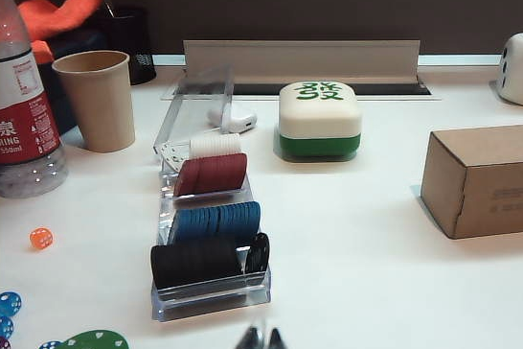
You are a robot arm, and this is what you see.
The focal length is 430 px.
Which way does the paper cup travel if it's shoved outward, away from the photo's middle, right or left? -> Left
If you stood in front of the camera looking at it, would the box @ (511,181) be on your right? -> No
